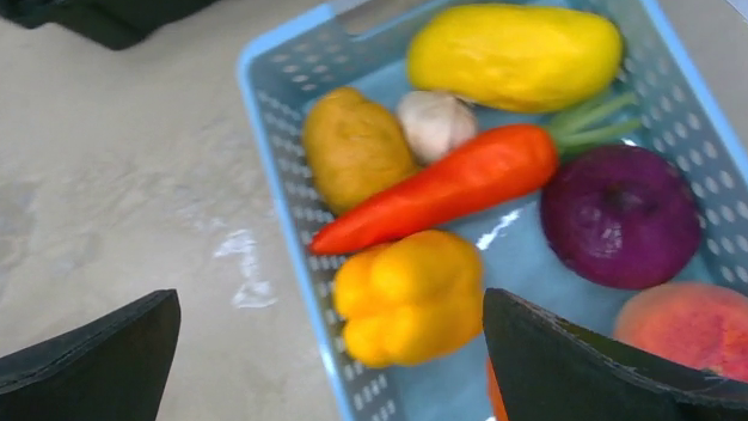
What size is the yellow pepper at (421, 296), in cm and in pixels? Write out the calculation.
Physical size: about 7.6 cm
Edge pixels: (346, 320), (482, 278)
Size in the image = sqrt((482 - 346)^2 + (320 - 278)^2) = 142 px
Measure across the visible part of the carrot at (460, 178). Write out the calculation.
Physical size: about 17.1 cm
Edge pixels: (324, 226), (615, 124)
Size in the image = sqrt((615 - 324)^2 + (226 - 124)^2) = 308 px
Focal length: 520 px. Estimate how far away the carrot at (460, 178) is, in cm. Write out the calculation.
Distance = focal length * physical size / size in the image = 520 * 17.1 / 308 = 28.9 cm
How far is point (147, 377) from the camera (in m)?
0.12
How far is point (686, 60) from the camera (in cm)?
23.0
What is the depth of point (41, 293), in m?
0.42
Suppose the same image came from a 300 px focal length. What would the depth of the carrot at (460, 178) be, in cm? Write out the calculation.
Distance = focal length * physical size / size in the image = 300 * 17.1 / 308 = 16.7 cm
